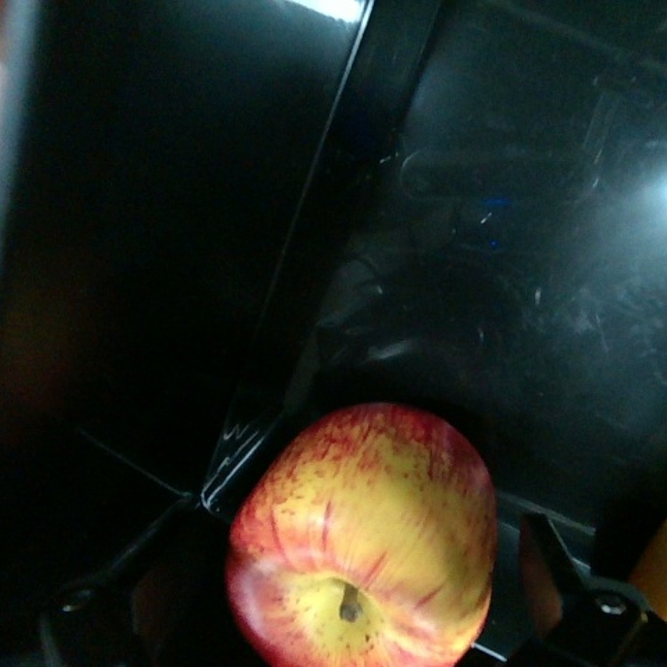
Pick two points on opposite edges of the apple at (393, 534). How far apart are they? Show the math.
Actual span: about 6.5 cm
Opposite edges: (231, 534), (495, 534)
Span in pixels = 495 - 231 = 264 px
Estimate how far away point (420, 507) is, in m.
0.122
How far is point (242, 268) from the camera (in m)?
0.148
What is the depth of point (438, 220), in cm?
15.9
